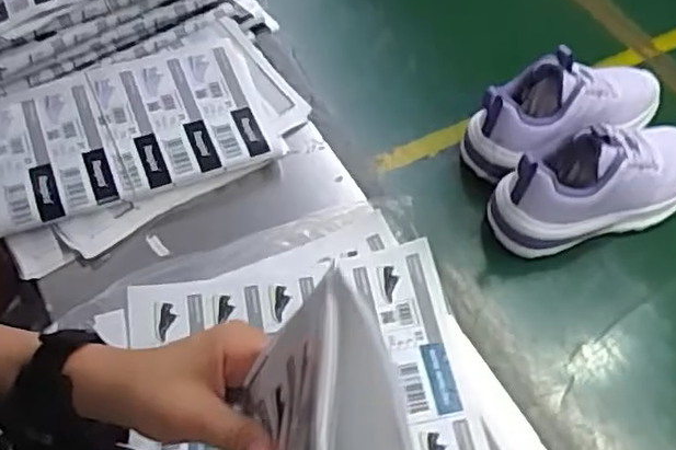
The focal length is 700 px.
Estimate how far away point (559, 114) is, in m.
0.602
